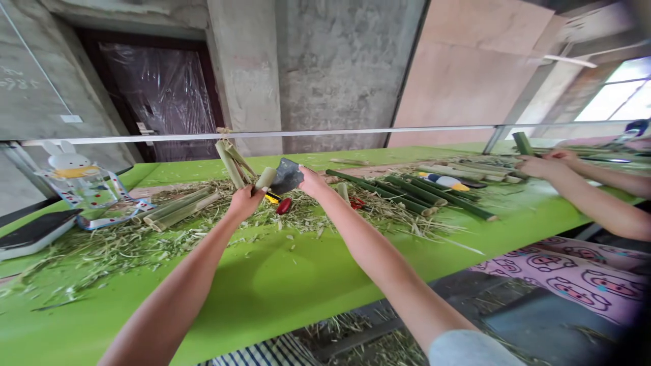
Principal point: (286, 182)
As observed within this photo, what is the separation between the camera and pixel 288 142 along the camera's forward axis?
2370 mm

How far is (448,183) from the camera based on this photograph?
1.970 feet

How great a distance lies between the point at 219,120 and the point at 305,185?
1.936m

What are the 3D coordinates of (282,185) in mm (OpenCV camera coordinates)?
(-10, 11, 435)

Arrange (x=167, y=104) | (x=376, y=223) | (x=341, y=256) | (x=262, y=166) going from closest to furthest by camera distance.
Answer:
(x=341, y=256) < (x=376, y=223) < (x=262, y=166) < (x=167, y=104)

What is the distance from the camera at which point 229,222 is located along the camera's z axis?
296 millimetres

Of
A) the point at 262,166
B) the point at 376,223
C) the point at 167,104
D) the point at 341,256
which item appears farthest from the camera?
the point at 167,104

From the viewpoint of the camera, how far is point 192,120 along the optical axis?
6.082 feet

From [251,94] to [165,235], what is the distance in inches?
66.23

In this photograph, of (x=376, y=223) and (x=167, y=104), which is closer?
(x=376, y=223)

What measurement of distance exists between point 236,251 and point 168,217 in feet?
0.739

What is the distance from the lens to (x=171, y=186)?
710 millimetres

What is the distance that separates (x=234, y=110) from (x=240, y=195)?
1.629 meters

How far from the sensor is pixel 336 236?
35.5cm

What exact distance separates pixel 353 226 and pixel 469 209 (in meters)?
0.413

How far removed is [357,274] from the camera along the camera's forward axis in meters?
0.298

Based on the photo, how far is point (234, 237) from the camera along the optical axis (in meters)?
0.368

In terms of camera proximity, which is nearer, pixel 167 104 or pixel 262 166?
pixel 262 166

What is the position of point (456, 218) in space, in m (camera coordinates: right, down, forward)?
(0.441, 0.124, 0.421)

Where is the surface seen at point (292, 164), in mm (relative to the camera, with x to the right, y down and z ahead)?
(18, -65, 452)

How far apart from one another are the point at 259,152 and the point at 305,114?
102.7cm

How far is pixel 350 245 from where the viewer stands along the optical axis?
29.4 centimetres
